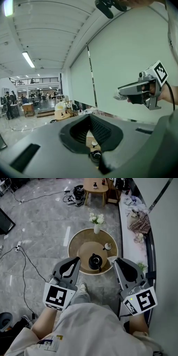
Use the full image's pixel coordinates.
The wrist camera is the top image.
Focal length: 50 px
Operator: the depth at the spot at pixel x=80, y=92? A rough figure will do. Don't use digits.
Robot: one hundred ninety-five centimetres
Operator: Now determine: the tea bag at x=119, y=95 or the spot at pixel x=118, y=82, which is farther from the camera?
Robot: the spot at pixel x=118, y=82
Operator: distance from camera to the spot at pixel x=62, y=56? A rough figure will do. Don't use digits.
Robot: two hundred ten centimetres
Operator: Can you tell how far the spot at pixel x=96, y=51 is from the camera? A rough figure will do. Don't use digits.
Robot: one hundred ten centimetres
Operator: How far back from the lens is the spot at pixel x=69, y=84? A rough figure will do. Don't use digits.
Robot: two hundred sixty-three centimetres
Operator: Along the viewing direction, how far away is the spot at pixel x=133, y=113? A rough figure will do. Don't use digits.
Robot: sixty-three centimetres
